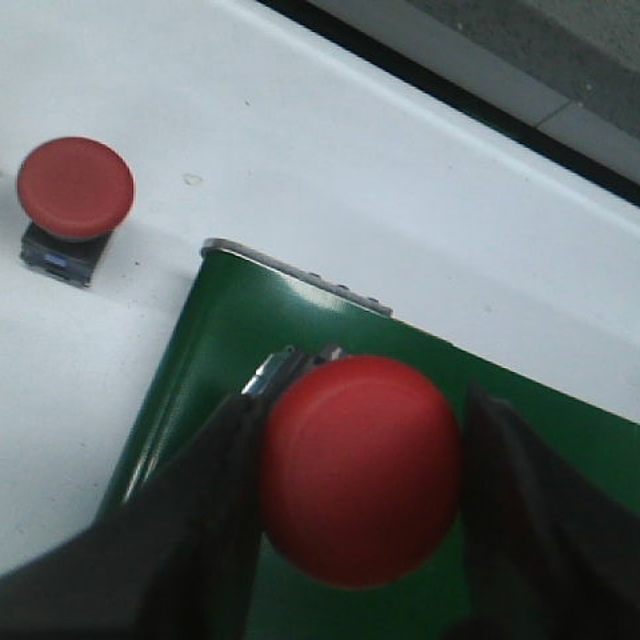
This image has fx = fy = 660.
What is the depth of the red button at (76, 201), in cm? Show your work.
Physical size ≈ 3.7 cm
Endpoints: (76, 138), (76, 239)
Size in pixels = 239 − 138 = 101 px
Distance = focal length × physical size ÷ size in pixels = 660 × 3.7 ÷ 101 = 24.2 cm
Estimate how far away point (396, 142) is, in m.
0.381
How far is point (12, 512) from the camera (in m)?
0.264
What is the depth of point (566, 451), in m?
0.296
